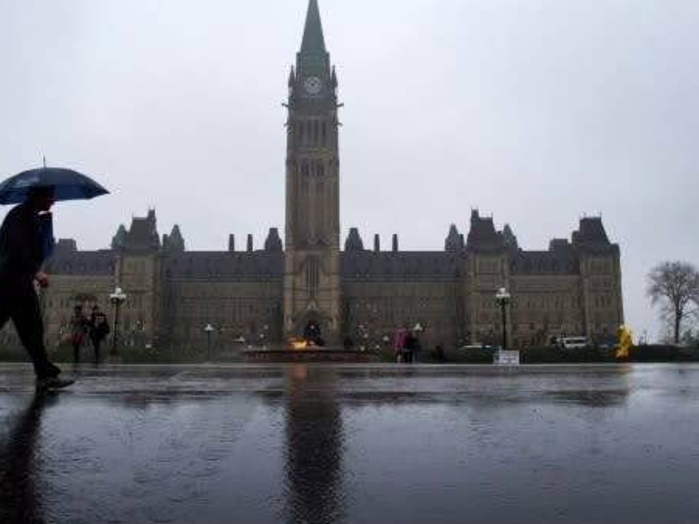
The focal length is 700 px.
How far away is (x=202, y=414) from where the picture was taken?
15.0 feet

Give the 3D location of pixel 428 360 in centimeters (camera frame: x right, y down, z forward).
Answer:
(445, 561, 3950)

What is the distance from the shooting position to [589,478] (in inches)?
107

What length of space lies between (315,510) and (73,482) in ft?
3.23

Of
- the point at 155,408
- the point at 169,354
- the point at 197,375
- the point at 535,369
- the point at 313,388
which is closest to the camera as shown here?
the point at 155,408

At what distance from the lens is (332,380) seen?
30.7 ft

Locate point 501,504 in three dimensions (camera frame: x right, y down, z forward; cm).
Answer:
(50, 81, 230)

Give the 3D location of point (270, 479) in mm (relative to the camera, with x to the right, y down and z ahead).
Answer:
(-302, 832, 2614)

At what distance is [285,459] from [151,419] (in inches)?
62.4

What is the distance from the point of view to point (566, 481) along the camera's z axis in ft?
8.68

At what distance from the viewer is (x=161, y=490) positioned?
7.89 ft

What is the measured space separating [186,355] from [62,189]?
29.7m

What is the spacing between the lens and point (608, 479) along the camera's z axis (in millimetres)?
2690

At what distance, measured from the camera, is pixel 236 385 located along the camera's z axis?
7.77 m

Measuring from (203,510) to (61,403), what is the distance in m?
3.36

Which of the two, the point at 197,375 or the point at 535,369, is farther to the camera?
the point at 535,369

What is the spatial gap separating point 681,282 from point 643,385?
76.7m

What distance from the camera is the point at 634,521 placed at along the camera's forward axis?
2.13 metres

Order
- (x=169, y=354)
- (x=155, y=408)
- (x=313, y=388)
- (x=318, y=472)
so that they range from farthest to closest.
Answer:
(x=169, y=354)
(x=313, y=388)
(x=155, y=408)
(x=318, y=472)

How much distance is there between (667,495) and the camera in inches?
97.1

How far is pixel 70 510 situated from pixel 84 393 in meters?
4.22

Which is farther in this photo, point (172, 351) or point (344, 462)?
point (172, 351)

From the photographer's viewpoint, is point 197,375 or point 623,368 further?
point 623,368
